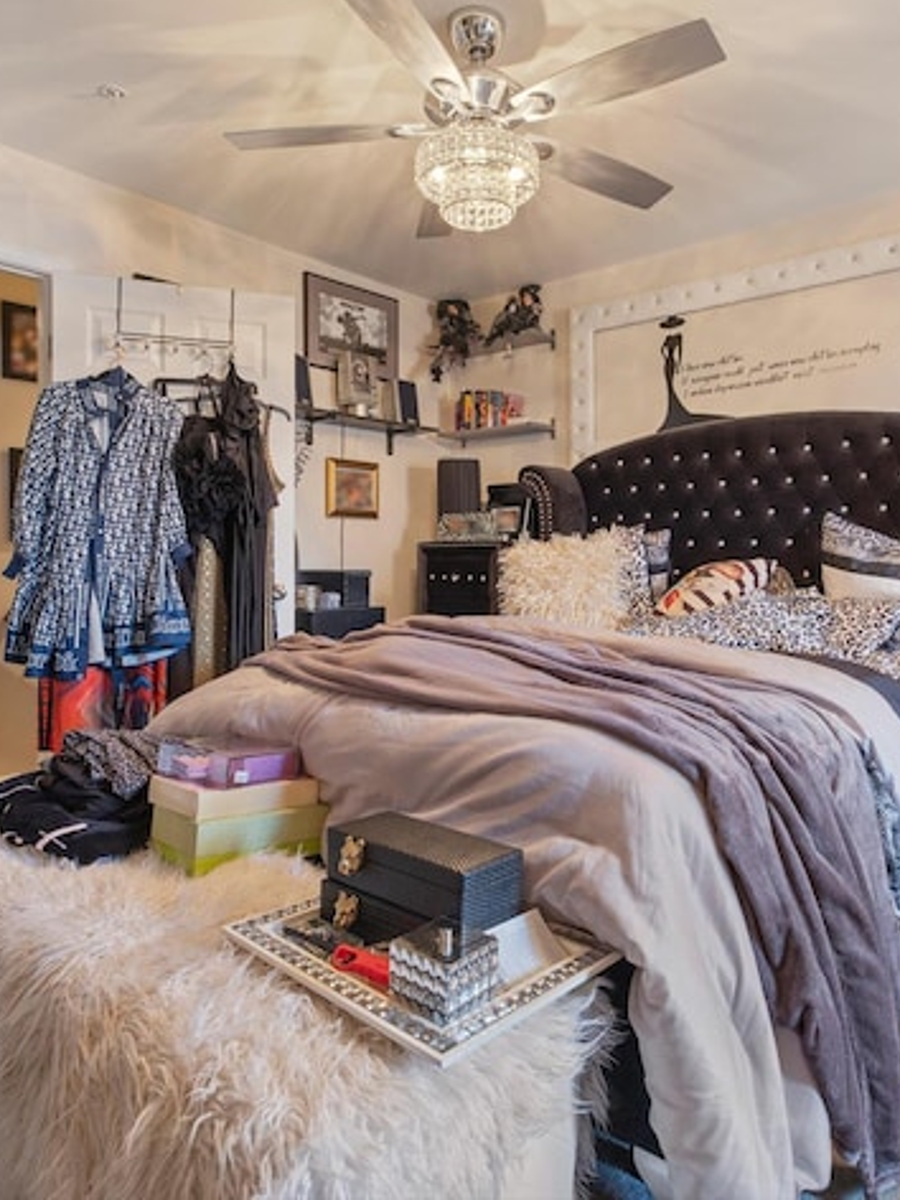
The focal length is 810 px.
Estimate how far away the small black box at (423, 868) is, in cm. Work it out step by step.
Opposite edges: (322, 882), (524, 866)
Physical size ~ 28.8 cm
Size in the image = sqrt((524 - 322)**2 + (882 - 866)**2) = 203 px
Depth = focal length * physical size / size in the image = 810 * 28.8 / 203 = 114.9 cm
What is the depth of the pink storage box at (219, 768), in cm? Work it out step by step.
Opposite edges: (155, 762), (300, 772)
Physical size ~ 29.3 cm
Size in the image = sqrt((300 - 155)**2 + (772 - 762)**2) = 145 px
Depth = focal length * physical size / size in the image = 810 * 29.3 / 145 = 163.7 cm
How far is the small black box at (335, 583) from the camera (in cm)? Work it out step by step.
Opposite edges: (297, 585), (370, 585)
Physical size ~ 36.7 cm
Size in the image = 370 - 297 = 73 px
Depth = focal length * physical size / size in the image = 810 * 36.7 / 73 = 407.2 cm
